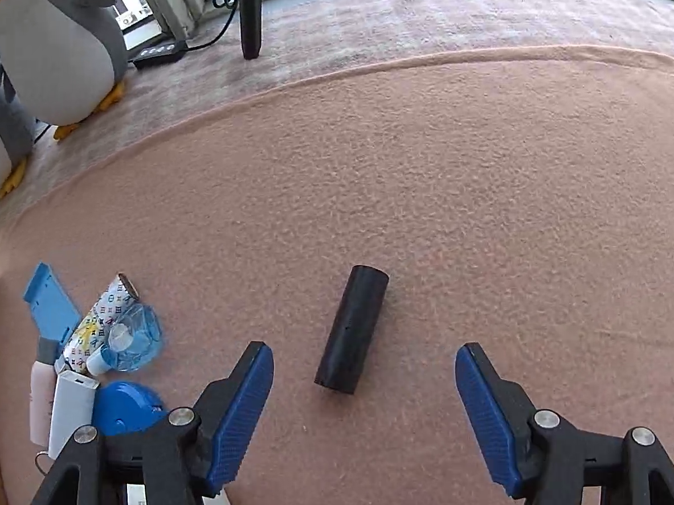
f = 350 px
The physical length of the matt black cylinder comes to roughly 0.051 m.
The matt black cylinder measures 0.016 m across.
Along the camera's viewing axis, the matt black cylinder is 0.128 m out.
